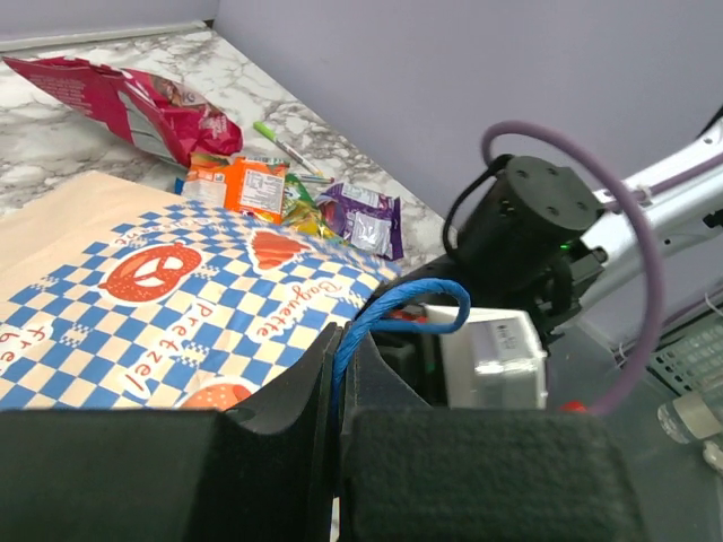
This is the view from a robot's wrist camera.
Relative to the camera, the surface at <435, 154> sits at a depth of 814 mm.
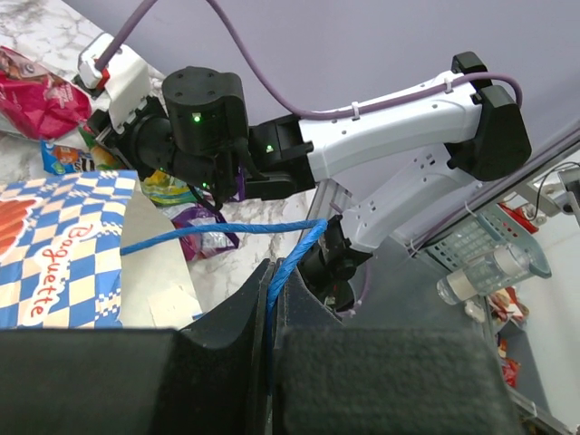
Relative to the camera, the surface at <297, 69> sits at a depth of 722 mm.
